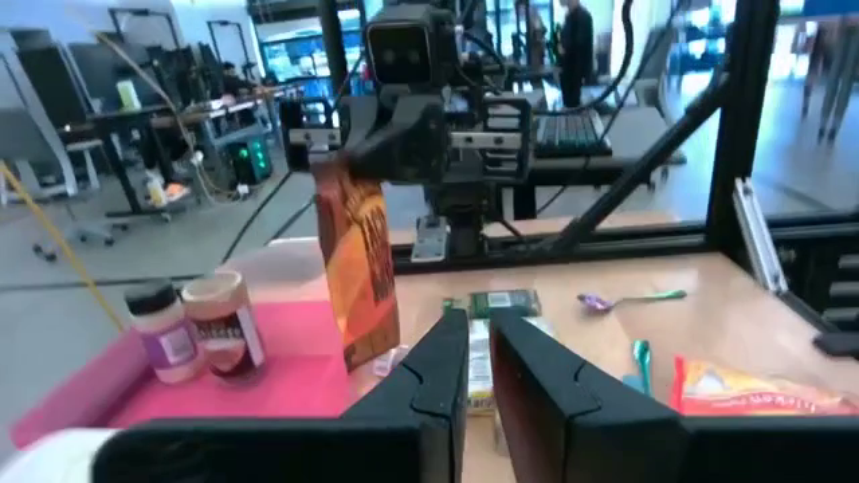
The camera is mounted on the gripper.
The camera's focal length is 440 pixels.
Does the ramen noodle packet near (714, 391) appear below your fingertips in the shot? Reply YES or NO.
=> YES.
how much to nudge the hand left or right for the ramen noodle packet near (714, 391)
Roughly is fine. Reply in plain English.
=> Compared with the fingertips, the ramen noodle packet near (714, 391) sits off to the side by 213 mm right.
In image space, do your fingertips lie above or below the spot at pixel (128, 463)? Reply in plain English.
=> The fingertips appear above the spot at pixel (128, 463) in the shot.
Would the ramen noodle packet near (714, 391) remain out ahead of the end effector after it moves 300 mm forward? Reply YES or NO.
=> NO
